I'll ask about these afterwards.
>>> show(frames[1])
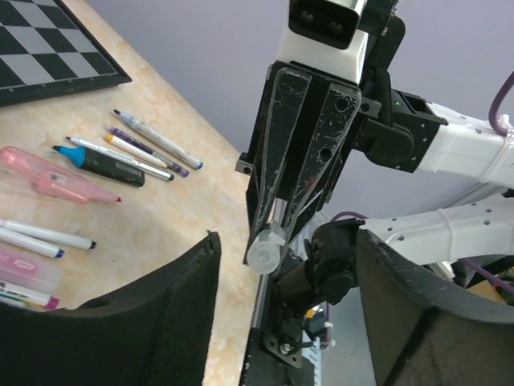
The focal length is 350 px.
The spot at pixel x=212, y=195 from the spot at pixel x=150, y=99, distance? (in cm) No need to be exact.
Around 18 cm, point to point.
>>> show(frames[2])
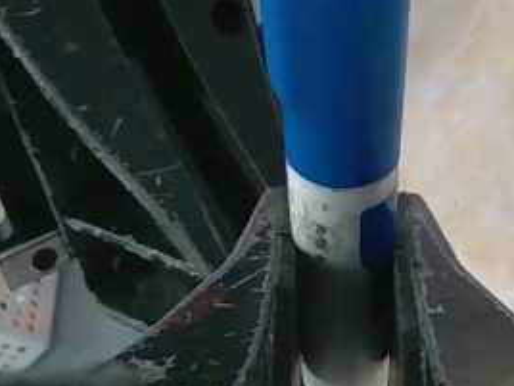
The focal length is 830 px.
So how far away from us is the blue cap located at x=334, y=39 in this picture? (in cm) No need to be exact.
The depth is 9 cm.
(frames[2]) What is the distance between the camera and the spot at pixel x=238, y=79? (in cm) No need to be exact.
17 cm.
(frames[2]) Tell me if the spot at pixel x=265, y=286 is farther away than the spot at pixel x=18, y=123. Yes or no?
No
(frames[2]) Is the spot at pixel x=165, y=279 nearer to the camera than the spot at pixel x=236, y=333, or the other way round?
That's the spot at pixel x=236, y=333.
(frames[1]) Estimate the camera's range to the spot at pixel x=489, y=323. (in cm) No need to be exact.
Depth: 5 cm.
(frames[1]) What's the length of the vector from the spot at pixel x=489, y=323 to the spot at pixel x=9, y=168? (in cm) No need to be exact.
Just about 35 cm.
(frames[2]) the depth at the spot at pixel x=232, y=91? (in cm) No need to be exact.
It's 17 cm away.
